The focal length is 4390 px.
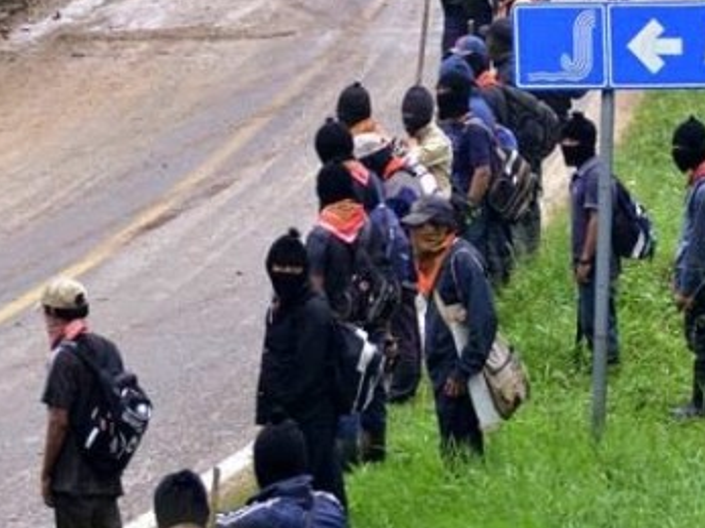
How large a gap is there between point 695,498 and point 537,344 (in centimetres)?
657

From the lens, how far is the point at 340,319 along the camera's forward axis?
20.3 metres

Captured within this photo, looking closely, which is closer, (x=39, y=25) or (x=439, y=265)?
(x=439, y=265)

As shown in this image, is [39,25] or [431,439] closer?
[431,439]

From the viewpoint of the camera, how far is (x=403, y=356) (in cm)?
2428

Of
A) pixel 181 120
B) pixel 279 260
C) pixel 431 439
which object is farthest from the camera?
pixel 181 120

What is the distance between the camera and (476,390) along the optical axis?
20251mm

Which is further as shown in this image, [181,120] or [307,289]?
[181,120]

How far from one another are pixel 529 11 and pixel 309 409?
86.0 inches

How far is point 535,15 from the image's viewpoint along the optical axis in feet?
63.8

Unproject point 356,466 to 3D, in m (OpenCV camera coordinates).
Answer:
(0.02, 1.00, 21.61)

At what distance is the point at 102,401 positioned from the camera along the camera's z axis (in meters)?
17.2

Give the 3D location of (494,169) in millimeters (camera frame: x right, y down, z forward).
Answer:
(835, -554, 25724)

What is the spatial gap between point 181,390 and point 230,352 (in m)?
1.51

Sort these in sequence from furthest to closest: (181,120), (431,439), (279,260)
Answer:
(181,120) > (431,439) > (279,260)

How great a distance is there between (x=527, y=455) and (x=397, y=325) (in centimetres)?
265

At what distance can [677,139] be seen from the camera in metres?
22.8

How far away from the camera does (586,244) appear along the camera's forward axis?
961 inches

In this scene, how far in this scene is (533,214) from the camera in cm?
2901

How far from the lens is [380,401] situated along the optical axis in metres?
21.8

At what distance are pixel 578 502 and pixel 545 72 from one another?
1.93m

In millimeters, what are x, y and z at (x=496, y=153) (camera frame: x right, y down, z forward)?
(849, -652, 25810)

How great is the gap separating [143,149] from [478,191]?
37.9 ft
